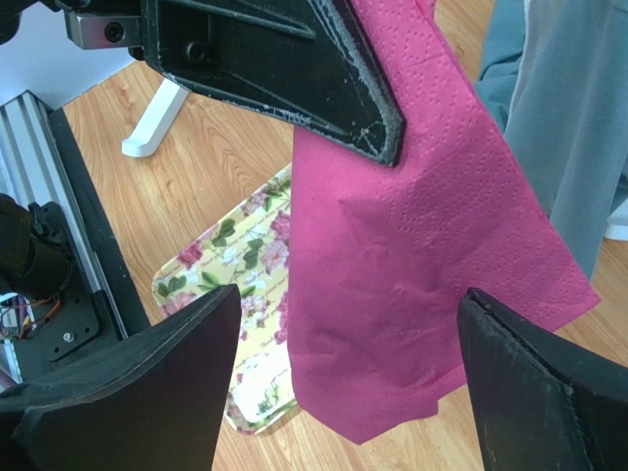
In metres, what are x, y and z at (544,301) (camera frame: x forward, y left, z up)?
(0.138, -0.067, -0.019)

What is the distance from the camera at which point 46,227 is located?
2.076ft

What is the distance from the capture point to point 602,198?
249 mm

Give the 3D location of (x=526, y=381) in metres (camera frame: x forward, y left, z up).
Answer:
(0.090, -0.040, -0.028)

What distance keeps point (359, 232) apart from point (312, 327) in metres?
0.044

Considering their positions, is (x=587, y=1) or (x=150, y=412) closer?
(x=150, y=412)

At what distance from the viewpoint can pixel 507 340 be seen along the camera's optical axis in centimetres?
10.0

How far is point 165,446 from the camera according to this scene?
98mm

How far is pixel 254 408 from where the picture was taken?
485mm

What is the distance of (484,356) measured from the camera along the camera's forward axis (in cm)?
11.7

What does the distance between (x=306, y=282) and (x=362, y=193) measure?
0.140 feet

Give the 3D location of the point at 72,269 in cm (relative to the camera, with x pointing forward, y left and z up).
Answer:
(59.7, 28.3, -4.0)

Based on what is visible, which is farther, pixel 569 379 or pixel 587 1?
pixel 587 1

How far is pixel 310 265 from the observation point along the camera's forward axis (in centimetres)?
15.9

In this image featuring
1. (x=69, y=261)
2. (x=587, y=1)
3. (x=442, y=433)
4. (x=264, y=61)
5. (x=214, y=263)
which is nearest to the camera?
(x=264, y=61)

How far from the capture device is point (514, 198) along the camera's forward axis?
12.7 cm

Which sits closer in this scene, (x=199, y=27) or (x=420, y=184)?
(x=420, y=184)

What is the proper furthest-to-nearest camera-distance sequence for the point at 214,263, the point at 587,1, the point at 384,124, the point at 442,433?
the point at 214,263 > the point at 442,433 > the point at 587,1 > the point at 384,124

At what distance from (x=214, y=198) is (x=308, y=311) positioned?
1.475ft

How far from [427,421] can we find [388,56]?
39.4cm

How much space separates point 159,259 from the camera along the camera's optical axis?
58.5 centimetres

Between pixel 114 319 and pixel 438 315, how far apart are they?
0.500 m

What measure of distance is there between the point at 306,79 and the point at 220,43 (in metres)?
0.037
